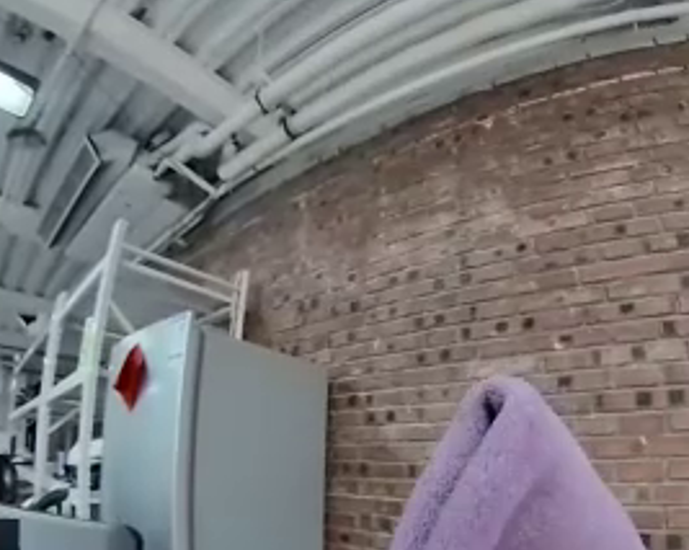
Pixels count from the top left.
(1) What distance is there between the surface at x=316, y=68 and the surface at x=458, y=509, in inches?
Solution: 65.4 in
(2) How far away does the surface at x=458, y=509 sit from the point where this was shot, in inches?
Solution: 3.2 in
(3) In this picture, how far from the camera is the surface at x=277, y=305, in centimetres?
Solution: 174.8 cm
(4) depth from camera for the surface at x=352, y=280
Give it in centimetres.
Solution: 151.1 cm
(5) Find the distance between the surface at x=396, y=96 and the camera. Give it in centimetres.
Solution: 149.2 cm
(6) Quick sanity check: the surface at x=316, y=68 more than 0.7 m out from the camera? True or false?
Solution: true
